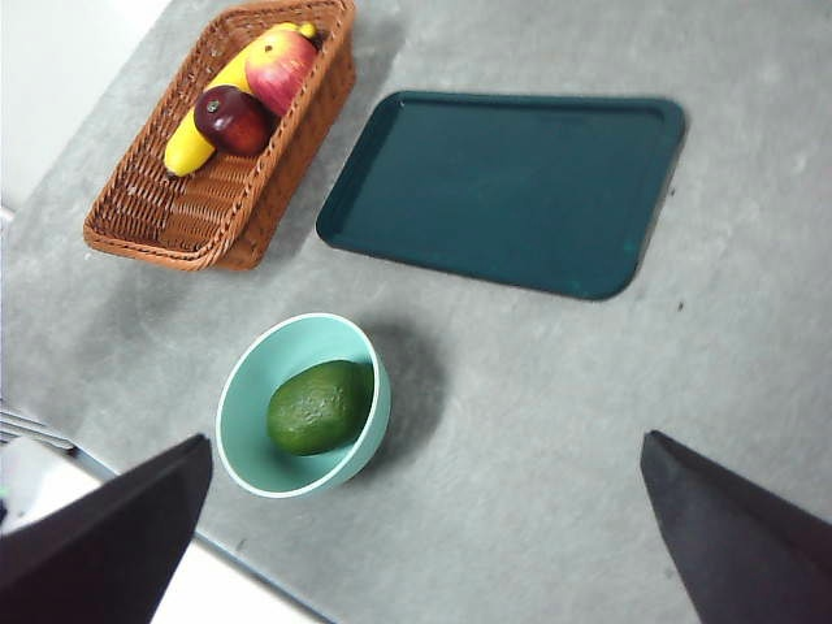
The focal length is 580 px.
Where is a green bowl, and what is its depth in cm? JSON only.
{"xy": [239, 442], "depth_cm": 38.2}
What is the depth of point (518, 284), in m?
0.401
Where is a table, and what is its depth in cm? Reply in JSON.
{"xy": [546, 416], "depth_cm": 35.8}
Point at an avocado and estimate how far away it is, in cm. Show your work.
Location: (319, 407)
Edges: (320, 364), (320, 453)
Apparent size = 453 - 364 = 89 px
Actual size ≈ 5.7 cm
Distance = focal length * actual size / apparent size = 580 * 5.7 / 89 = 37.1 cm
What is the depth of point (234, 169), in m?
0.571
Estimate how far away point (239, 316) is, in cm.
49.9
